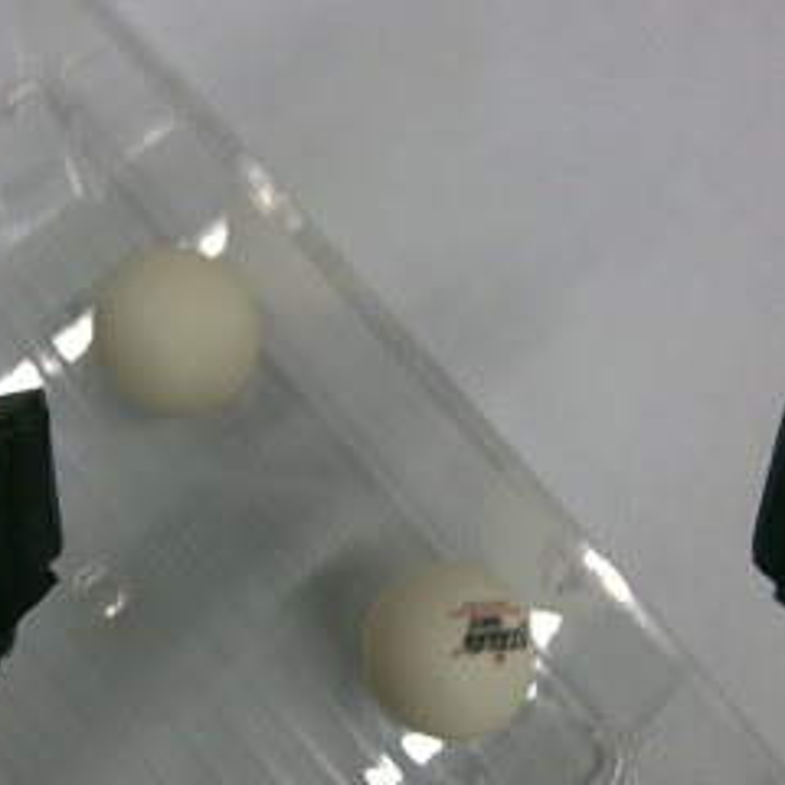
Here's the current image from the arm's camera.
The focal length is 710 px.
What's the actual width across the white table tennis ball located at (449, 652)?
Just about 3.6 centimetres.
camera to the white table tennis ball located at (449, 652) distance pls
Depth: 14.6 centimetres.
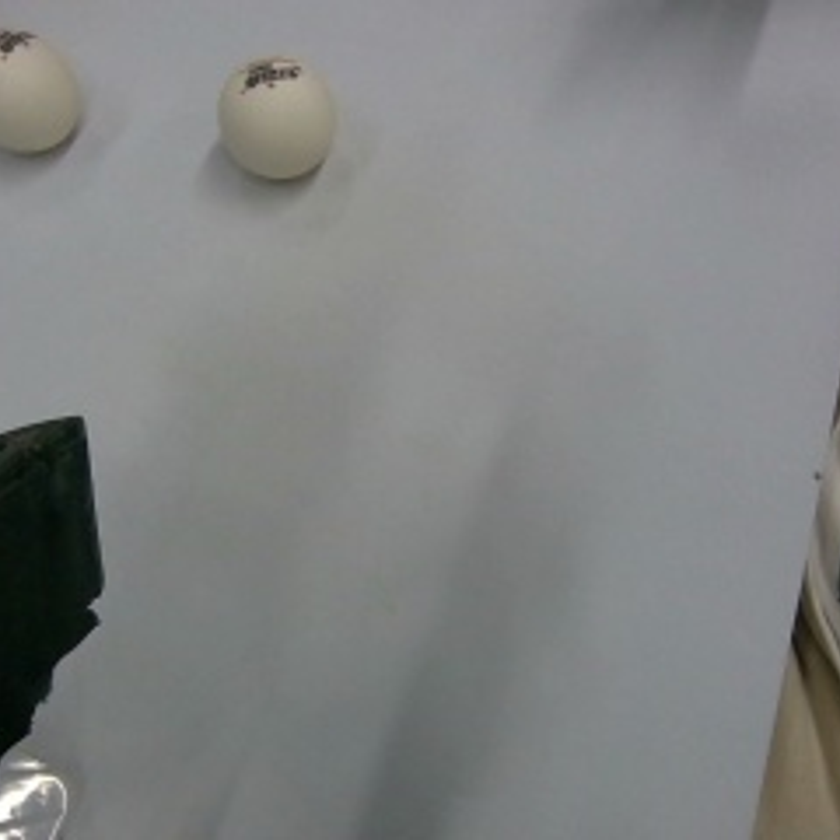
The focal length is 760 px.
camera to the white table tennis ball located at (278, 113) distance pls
Depth: 24.4 centimetres.
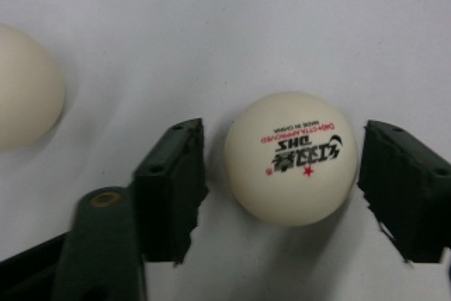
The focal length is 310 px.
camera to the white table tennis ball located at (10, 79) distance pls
Depth: 8.1 centimetres.
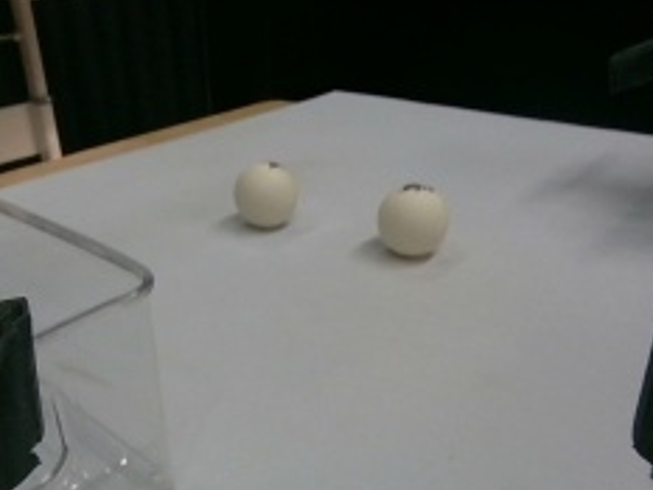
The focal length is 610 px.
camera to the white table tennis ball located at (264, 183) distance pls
Depth: 36.7 centimetres.
